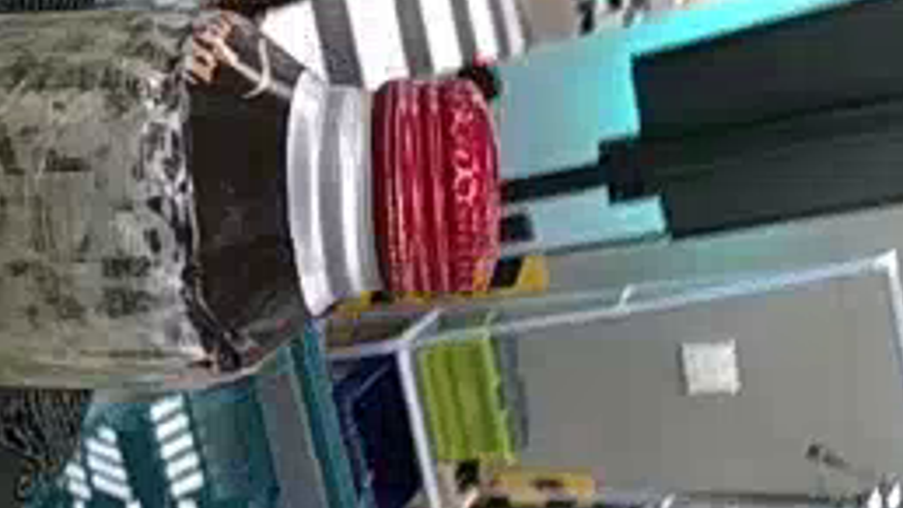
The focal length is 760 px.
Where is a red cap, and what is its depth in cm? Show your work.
Location: (432, 124)
Edges: (437, 82), (437, 292)
Size in pixels = 292 - 82 = 210 px
Actual size ≈ 3.7 cm
Depth = focal length × actual size / size in pixels = 760 × 3.7 / 210 = 13.4 cm
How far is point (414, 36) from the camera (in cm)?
393.4
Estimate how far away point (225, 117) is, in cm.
12.2
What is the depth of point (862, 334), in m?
1.85
